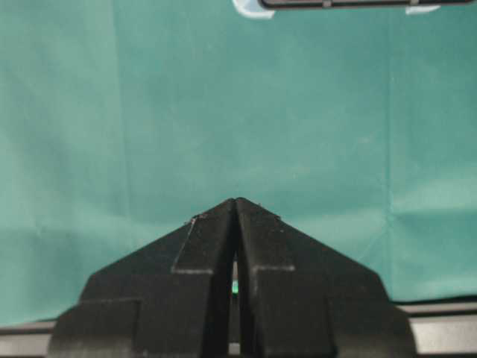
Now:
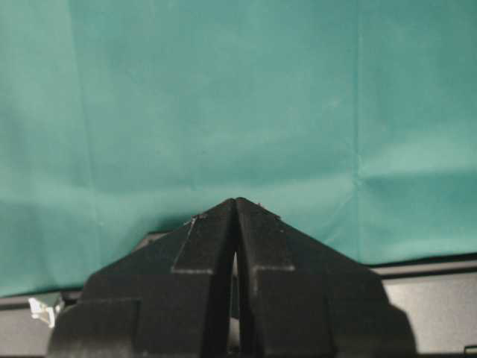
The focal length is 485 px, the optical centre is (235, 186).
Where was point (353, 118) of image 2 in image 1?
[385, 154]
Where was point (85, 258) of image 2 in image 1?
hidden
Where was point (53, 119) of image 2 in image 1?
[95, 152]
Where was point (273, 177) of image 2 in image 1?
[304, 211]
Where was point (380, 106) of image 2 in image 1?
[412, 143]
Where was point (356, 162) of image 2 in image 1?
[388, 198]
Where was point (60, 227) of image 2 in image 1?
[98, 254]
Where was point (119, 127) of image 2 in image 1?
[157, 160]
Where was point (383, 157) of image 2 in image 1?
[415, 194]
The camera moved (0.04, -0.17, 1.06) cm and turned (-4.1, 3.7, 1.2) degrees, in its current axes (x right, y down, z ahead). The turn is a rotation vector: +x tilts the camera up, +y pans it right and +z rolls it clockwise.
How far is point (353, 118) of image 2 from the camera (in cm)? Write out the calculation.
In image 1: (385, 154)
Lens distortion: small
Without the rotation = (385, 154) rotated by (4.1, -3.7, -1.2) degrees = (351, 117)
Disparity in x = 351 - 353 = -2 px, too small to triangulate
Estimated depth ≈ 40.3 cm
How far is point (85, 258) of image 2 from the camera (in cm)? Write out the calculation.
In image 1: hidden, so can't triangulate
Estimated depth ≈ 42.7 cm
